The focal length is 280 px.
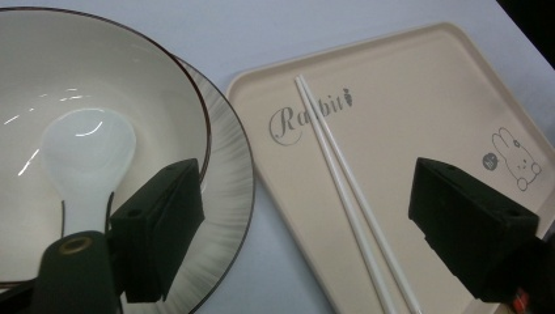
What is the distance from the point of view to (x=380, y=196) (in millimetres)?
243

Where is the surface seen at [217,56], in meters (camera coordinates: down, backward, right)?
(-0.083, -0.237, -0.049)

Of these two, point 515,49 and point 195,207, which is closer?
point 195,207

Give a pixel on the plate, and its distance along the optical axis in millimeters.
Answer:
(229, 196), 177 millimeters

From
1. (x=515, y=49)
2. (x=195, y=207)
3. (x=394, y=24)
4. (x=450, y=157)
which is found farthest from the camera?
(x=515, y=49)

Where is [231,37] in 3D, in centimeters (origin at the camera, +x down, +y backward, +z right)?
(-10.5, -25.0, -4.0)

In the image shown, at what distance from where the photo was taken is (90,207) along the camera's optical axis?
16.4cm

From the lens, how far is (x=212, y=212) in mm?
177

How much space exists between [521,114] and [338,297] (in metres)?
0.364

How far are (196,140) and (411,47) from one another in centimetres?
31.9

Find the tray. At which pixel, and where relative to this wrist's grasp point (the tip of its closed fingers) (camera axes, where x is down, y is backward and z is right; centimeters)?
[419,84], offset (-8.9, -21.2, 15.4)

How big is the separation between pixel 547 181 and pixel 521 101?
0.405 feet

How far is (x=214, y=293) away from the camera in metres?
0.172

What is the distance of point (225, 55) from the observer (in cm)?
24.0

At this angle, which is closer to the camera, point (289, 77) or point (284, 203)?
point (284, 203)

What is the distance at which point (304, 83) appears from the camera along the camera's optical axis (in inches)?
9.97

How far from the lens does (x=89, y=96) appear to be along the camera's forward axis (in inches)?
6.82

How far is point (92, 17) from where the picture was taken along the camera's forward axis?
0.417 ft

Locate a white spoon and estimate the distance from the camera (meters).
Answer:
[84,155], 0.172 meters

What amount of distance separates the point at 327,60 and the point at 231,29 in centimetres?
9.6

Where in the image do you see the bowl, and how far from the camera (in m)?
(98, 79), 0.158 m
